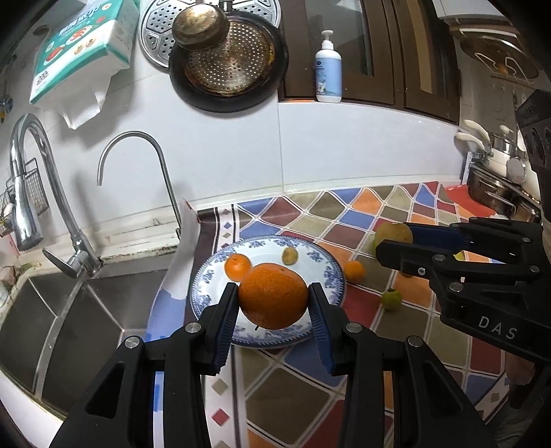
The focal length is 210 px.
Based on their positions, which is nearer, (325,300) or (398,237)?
(325,300)

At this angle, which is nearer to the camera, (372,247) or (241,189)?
(372,247)

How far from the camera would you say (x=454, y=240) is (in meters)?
0.106

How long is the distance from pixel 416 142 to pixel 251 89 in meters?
0.482

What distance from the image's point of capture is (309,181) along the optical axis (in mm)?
483

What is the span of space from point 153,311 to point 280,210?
32.8 cm

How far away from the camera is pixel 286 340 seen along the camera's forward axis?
213mm

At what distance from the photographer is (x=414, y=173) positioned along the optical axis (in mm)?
525

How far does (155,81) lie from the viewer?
292 millimetres

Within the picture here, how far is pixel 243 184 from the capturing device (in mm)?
457

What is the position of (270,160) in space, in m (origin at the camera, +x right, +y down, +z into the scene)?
(-0.006, -0.159, 0.440)

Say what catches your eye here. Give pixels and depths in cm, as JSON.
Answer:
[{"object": "blue-and-white plate", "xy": [331, 276], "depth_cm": 29.5}]

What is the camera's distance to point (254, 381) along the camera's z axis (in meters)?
0.184

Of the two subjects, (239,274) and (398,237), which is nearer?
(398,237)

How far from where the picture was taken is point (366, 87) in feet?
1.426

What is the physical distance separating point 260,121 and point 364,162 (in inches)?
10.84

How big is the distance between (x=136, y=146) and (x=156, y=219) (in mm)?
175

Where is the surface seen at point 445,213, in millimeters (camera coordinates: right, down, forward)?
(475, -56, 439)
